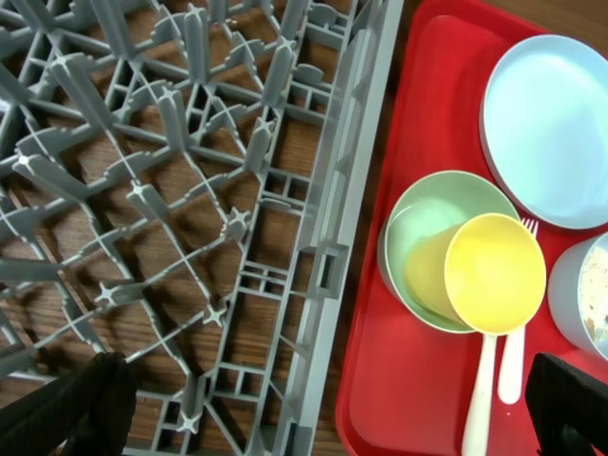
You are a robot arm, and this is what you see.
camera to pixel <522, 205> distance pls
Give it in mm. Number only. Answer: 349
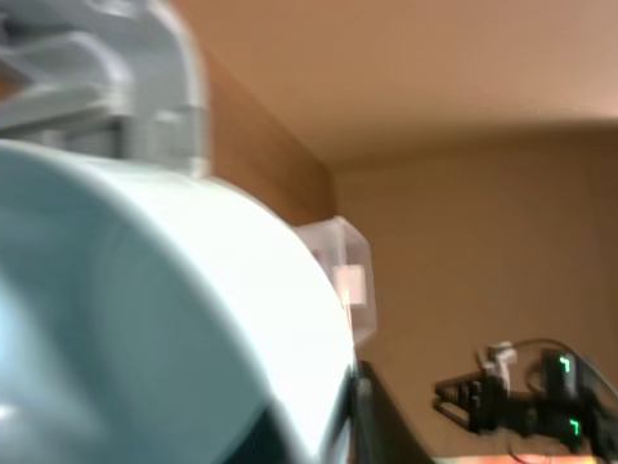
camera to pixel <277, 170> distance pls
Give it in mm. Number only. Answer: 671
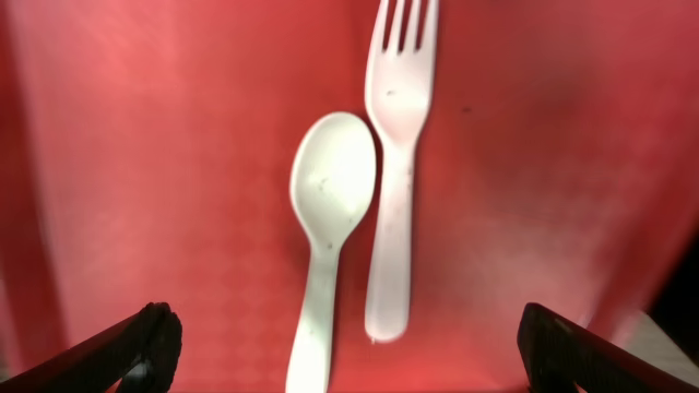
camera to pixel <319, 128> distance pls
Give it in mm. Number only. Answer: 135
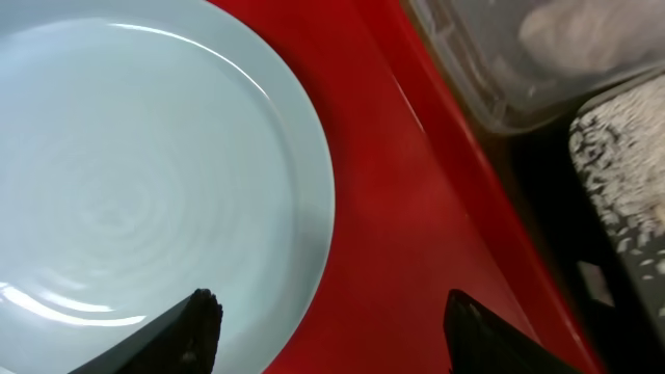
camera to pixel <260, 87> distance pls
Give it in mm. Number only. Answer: 161
